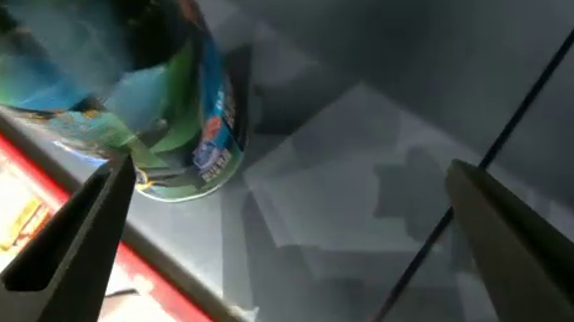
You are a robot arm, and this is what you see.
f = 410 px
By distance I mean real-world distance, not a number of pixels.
**What distance separates the point at (454,51) from the point at (144,181)? Tell me briefly.**
Looks like 15.8 cm.

**What distance separates the point at (454,51) from the camera? Tell me briefly.**
The point at (454,51) sits about 20.4 cm away.

**Need depth of the point at (237,154) from the camera. Tell me briefly.**
Looks like 17.9 cm.

**Has the point at (324,190) got more than 46 cm of space between it and the camera?**
nope

**What is the distance between the camera and the point at (144,181)? Tell me briefly.**
It's about 14.4 cm away.

**Which is nearer in depth, the point at (14,320) or the point at (225,139)? Tell me briefly.**
That's the point at (14,320).

**does the point at (20,151) exceed 10 cm in distance from the camera**
yep

